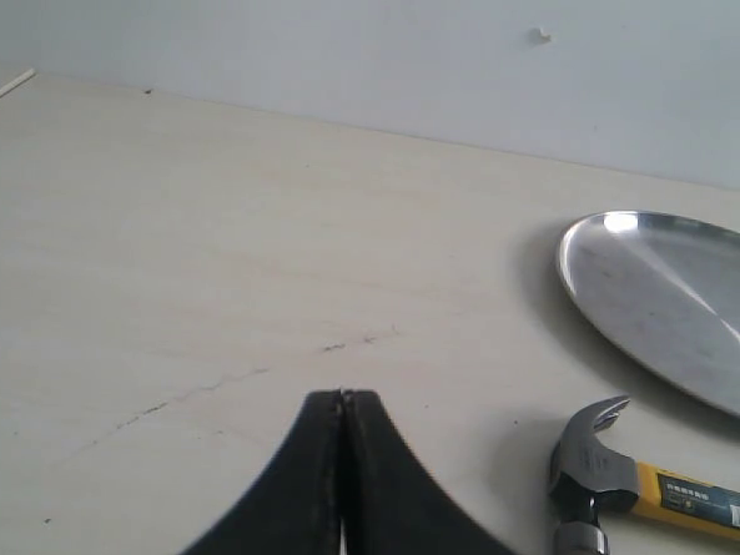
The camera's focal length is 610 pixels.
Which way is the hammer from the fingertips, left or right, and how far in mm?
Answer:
120 mm right.
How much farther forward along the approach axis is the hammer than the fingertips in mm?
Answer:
141 mm.
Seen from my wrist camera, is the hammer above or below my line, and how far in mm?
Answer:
124 mm down.
